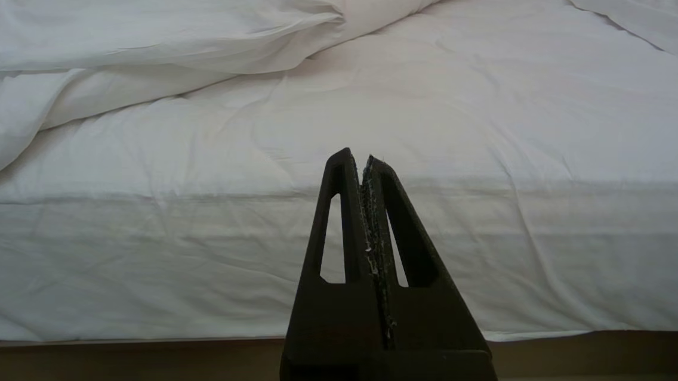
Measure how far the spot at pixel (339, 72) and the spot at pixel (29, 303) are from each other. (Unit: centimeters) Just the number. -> 48.7
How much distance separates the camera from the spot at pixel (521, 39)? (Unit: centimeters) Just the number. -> 66.2
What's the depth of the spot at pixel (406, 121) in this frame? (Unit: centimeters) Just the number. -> 43.4
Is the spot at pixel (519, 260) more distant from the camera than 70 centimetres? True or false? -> false
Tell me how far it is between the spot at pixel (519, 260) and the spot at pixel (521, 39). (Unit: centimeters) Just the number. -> 43.2
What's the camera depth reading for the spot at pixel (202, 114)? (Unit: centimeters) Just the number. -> 45.0
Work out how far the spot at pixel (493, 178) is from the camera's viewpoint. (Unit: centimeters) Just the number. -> 38.4
